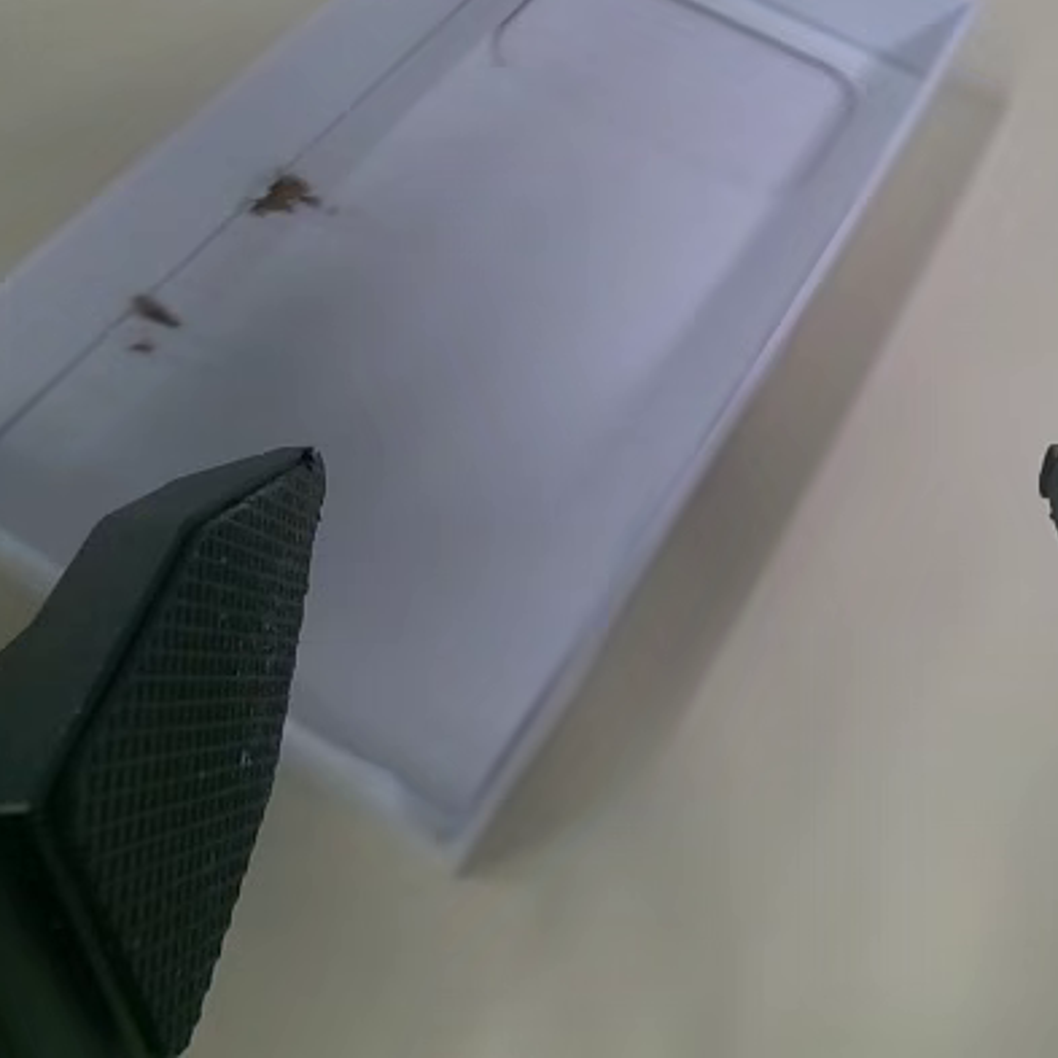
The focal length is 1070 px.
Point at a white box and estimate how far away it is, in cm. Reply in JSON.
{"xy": [593, 130], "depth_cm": 22.3}
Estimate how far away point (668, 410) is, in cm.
18.8
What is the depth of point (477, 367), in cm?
19.0
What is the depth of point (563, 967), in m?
0.14
